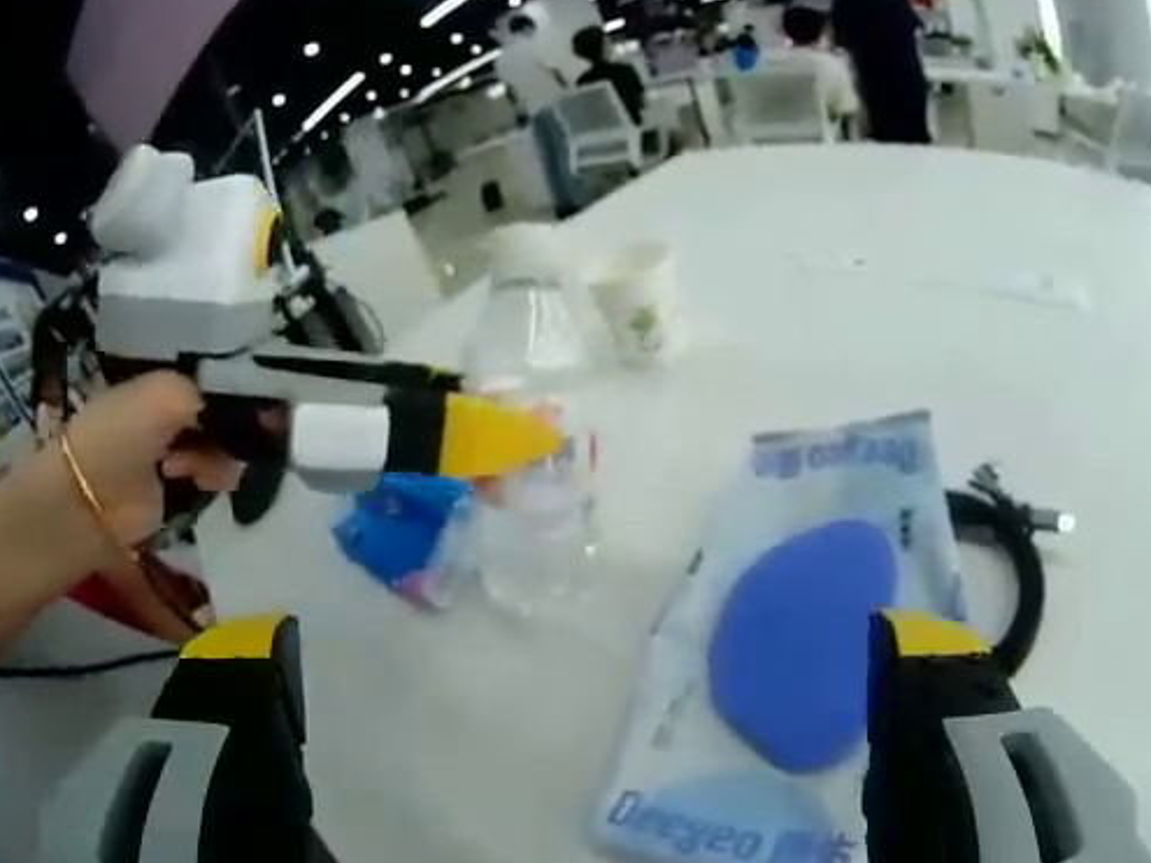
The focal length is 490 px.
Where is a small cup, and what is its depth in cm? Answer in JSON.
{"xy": [633, 289], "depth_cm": 34.1}
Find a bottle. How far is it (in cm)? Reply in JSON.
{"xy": [526, 352], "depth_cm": 18.0}
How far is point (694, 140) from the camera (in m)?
3.289
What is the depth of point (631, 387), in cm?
37.2
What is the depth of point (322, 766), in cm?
18.8
